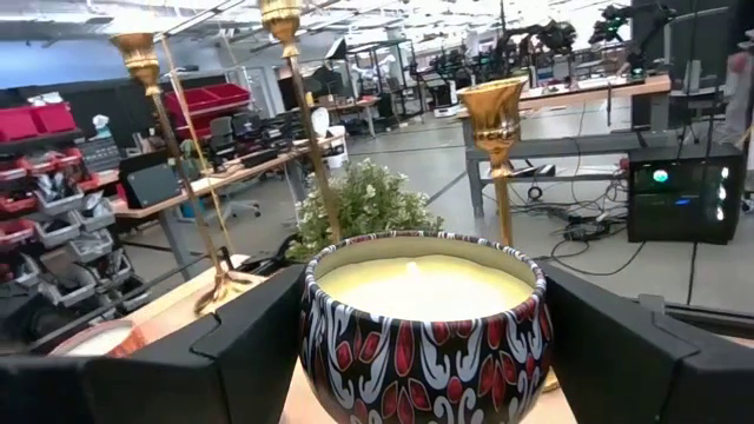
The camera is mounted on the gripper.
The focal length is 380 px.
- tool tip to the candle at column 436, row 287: 0.011 m
